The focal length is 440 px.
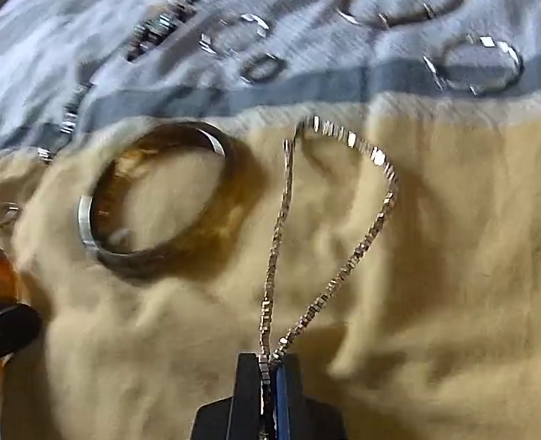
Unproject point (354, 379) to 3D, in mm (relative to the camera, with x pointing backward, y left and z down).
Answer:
(-115, -24, 44)

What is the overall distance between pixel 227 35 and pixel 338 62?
0.279ft

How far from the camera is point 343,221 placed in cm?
14.4

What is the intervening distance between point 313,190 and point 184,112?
3.63 inches

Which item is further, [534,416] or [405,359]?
[405,359]

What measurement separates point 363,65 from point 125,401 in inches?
6.49

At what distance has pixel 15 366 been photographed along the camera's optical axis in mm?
160

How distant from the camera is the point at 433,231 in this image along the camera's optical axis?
0.13 m

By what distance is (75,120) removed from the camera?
0.871ft

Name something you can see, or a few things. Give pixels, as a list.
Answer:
- silver chain necklace [284, 225]

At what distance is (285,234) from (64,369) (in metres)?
0.10

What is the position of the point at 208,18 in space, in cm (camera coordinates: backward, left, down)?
(-26.3, 4.0, -13.2)

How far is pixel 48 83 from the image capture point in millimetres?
321

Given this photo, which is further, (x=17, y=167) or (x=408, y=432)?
(x=17, y=167)

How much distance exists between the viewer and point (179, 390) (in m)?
0.13

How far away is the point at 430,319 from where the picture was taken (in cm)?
11.4

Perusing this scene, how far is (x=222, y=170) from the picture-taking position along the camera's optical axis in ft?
0.59

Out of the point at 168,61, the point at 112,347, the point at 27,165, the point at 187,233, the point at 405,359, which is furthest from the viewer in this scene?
the point at 27,165
